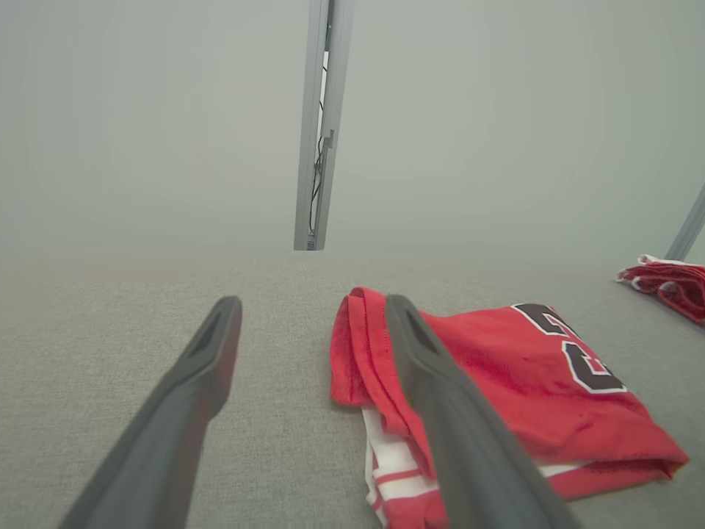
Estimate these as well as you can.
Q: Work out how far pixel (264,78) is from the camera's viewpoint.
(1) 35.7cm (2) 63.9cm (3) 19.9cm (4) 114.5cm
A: 2
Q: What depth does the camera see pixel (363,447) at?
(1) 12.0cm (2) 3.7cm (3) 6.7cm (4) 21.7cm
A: 4
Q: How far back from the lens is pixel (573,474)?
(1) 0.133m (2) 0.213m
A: 2
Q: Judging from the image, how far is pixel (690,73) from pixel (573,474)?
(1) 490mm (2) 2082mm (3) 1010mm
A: 3
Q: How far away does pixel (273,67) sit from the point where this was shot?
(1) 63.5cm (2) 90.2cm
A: 1
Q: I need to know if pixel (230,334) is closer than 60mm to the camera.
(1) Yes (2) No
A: 2
